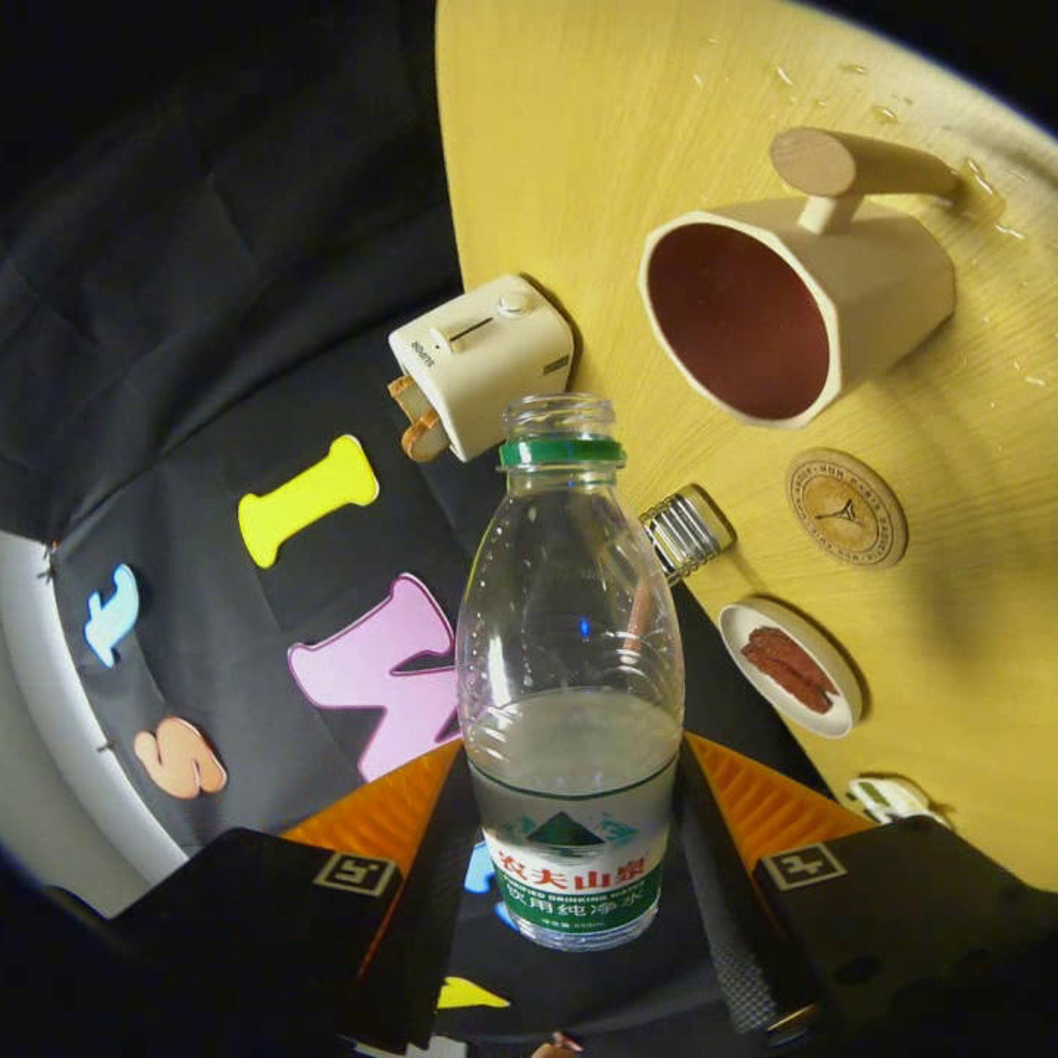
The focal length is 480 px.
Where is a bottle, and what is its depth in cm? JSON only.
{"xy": [572, 666], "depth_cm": 10.3}
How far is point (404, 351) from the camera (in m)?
0.402
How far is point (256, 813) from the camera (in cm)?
60.6
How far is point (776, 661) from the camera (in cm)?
45.6
